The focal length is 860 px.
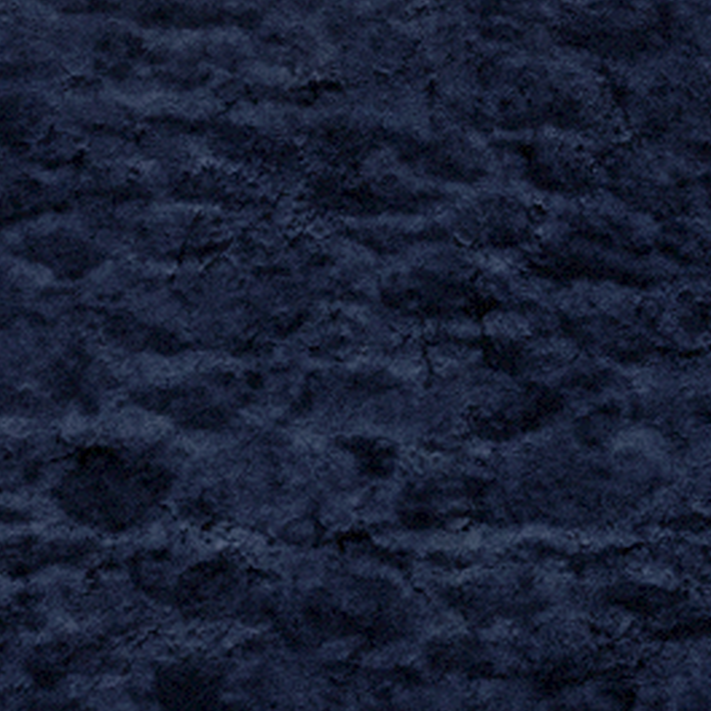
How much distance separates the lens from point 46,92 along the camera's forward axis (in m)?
2.32

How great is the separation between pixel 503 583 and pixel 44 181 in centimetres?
147

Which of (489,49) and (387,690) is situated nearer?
(387,690)

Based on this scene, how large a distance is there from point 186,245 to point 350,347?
47 cm

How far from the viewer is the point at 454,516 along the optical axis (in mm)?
2055

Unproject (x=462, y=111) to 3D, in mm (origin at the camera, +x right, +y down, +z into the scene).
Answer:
(300, -640, 2296)

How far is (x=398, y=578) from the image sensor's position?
2030 millimetres

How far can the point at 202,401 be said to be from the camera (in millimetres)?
2134

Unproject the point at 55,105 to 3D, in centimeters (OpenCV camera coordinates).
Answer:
(-70, -60, 231)

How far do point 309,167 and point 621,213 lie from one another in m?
0.82

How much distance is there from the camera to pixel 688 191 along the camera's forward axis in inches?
88.1

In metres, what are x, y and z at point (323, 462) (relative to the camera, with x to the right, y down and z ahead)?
(-0.06, 0.26, 2.09)

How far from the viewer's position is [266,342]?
2163 millimetres

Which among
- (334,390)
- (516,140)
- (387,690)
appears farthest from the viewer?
(516,140)

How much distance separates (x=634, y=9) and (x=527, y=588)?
5.32ft

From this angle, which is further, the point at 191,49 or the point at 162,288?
the point at 191,49

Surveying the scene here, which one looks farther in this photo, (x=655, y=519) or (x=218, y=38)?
(x=218, y=38)

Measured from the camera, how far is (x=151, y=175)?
2264 mm

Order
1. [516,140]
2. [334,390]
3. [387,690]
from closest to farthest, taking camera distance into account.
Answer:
1. [387,690]
2. [334,390]
3. [516,140]

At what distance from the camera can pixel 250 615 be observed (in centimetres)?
202

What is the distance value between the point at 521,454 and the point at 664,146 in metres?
0.94

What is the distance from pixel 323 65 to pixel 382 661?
1.51m

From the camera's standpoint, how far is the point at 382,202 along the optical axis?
2.24m
